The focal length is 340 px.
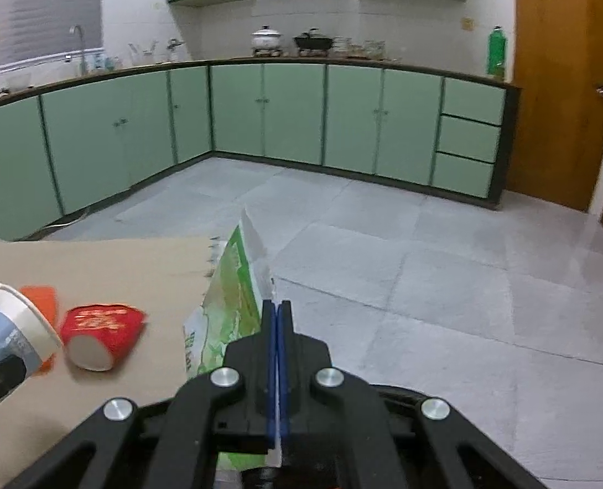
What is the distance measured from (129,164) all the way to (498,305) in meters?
2.070

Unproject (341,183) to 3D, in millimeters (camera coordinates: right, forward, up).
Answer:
(259, 2139, 387)

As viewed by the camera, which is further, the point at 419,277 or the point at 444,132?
the point at 444,132

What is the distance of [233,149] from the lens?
2479 millimetres

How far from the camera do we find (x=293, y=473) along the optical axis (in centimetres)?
43.1

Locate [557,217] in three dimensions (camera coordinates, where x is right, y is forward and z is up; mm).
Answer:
(1783, 1849, 155)

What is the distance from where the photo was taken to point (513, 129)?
1592 mm

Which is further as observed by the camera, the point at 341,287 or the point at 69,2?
the point at 69,2

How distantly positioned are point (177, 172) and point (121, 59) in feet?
3.277

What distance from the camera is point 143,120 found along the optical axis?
1.833 metres

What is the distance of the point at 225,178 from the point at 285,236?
87.7 cm

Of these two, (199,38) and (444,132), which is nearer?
(444,132)

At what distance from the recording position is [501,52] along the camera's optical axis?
1518mm

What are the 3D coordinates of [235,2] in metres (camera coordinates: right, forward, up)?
(-0.539, 2.355, 2.098)

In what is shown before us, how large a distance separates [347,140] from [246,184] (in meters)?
0.703

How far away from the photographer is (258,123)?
2279mm

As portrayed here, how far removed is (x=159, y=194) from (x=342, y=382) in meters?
2.079

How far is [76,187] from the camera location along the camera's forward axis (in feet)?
5.070

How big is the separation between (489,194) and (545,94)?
948 millimetres

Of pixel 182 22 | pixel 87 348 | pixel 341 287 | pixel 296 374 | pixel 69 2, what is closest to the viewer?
pixel 296 374

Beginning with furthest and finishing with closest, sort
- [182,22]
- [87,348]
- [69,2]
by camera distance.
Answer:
[182,22]
[69,2]
[87,348]

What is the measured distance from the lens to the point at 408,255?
143.6 centimetres

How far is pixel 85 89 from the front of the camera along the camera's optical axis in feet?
4.553
